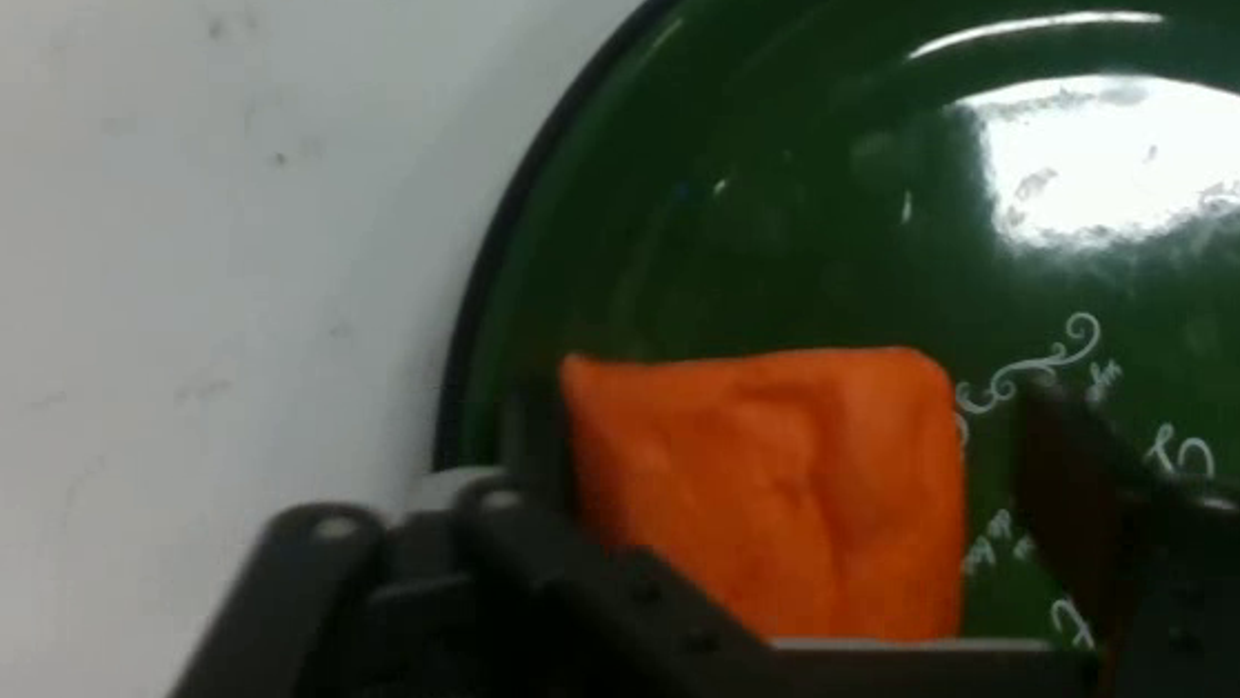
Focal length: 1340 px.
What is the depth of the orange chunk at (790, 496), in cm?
17.4
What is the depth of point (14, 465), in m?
0.24
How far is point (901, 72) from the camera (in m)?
0.23
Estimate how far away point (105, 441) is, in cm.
24.0
